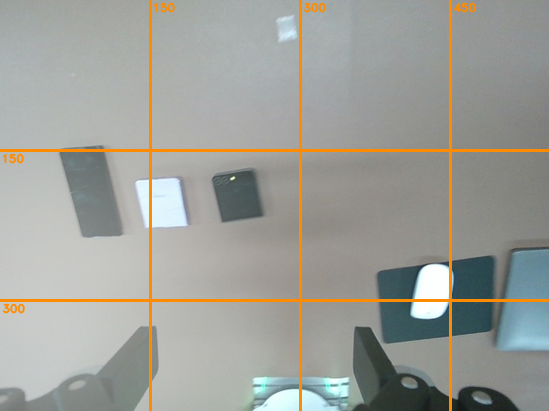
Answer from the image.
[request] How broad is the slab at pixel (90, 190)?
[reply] approximately 75 mm
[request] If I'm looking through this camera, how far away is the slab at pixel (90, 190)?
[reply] approximately 549 mm
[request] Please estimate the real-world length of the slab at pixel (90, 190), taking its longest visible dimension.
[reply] approximately 155 mm
